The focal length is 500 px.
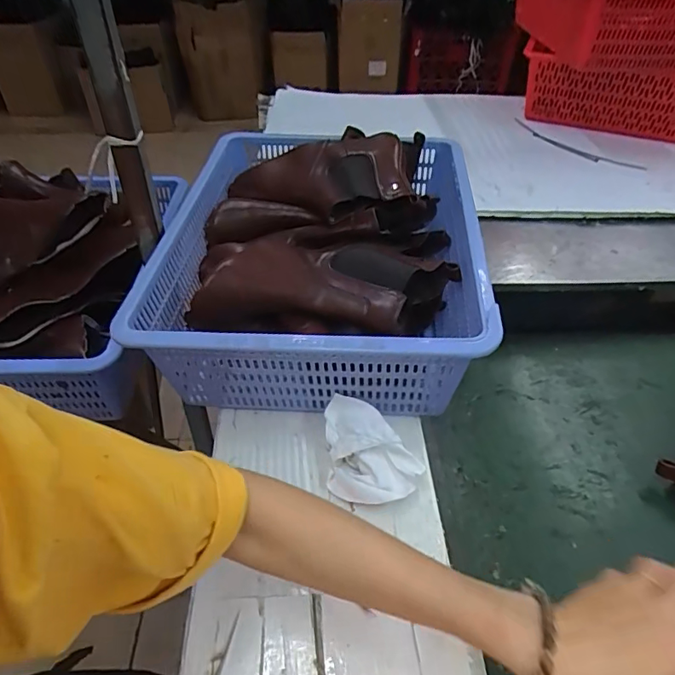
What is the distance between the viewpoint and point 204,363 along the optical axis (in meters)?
0.514

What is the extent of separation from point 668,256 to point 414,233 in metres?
0.461

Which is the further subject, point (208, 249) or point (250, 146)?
point (250, 146)

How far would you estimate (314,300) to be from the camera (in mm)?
541

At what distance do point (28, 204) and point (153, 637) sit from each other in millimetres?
666

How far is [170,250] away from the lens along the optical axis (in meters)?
0.589

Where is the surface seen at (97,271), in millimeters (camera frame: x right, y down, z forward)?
(-359, -99, 753)

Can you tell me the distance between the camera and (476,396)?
2.164ft

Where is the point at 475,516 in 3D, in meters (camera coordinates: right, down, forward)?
(0.147, 0.191, 0.536)

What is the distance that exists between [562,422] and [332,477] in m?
0.309

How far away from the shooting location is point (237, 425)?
0.586m

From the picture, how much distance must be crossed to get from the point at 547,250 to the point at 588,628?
644 mm

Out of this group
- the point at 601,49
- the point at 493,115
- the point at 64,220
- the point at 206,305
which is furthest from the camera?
the point at 493,115

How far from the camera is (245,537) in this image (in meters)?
0.366

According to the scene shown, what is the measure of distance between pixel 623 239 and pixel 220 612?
0.837 meters

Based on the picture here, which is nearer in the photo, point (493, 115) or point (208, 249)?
point (208, 249)

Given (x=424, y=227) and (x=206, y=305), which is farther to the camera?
(x=424, y=227)

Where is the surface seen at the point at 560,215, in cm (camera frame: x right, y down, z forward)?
(40.6, -22.3, 91.8)

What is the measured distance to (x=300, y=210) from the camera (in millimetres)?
685

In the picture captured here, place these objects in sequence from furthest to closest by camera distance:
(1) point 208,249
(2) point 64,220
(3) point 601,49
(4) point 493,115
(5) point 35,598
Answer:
1. (4) point 493,115
2. (3) point 601,49
3. (2) point 64,220
4. (1) point 208,249
5. (5) point 35,598

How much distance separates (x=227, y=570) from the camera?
451 mm

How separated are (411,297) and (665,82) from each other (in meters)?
0.910

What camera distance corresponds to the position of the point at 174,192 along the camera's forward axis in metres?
0.884
